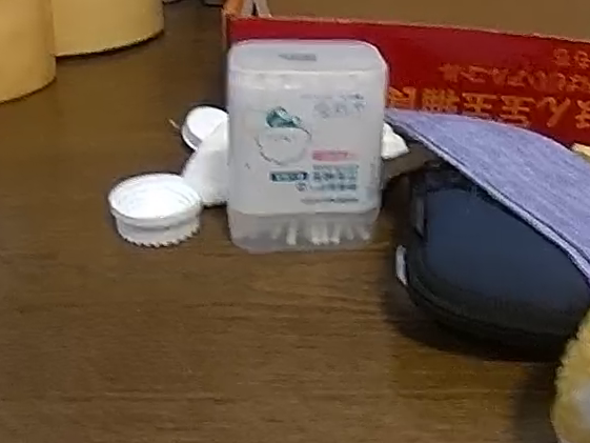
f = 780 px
### To get to the white lid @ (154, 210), what vertical direction in the photo does the red cardboard box @ (563, 58) need to move in?
A: down B: up
A

### Robot gripper fingers open to 20 mm: is the white lid too wide to fit between them?
A: No B: Yes
B

### Left or right: which way does the white lid travel to reach the red cardboard box @ (563, 58) in this shot?
A: left B: right
B

